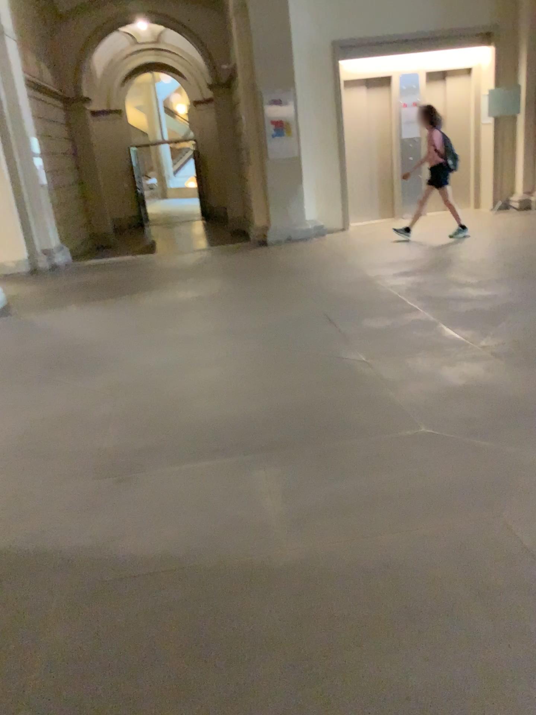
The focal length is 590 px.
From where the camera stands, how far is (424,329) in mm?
4277

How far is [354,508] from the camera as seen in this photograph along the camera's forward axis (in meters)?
2.32

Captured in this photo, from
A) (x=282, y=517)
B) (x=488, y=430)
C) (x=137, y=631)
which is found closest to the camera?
(x=137, y=631)

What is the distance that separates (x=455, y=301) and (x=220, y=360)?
80.9 inches

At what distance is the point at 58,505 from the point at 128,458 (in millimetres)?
440

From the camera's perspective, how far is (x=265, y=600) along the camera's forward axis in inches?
74.6

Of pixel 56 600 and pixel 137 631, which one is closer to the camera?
pixel 137 631

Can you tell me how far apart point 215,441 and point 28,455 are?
0.97m

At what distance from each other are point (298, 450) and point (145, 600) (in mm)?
1091

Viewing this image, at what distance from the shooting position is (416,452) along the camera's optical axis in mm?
2662

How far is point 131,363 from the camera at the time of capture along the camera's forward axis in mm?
4254

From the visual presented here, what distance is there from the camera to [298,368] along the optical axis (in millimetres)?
3816

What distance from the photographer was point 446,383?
3.35 meters

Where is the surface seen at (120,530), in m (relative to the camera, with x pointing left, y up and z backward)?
(0.58, -0.71, -2.33)

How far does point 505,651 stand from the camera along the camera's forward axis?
5.31 ft

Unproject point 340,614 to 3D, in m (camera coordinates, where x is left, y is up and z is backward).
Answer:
(-0.23, -0.81, -1.81)

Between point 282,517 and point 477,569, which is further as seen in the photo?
point 282,517

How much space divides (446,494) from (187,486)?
110 cm

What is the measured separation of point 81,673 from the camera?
5.56 ft

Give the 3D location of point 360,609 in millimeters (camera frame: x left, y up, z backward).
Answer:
(-287, -797, -1820)

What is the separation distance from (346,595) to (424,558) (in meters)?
0.31

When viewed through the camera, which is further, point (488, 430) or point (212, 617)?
point (488, 430)

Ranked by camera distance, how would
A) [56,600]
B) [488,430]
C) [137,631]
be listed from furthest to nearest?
[488,430] > [56,600] > [137,631]
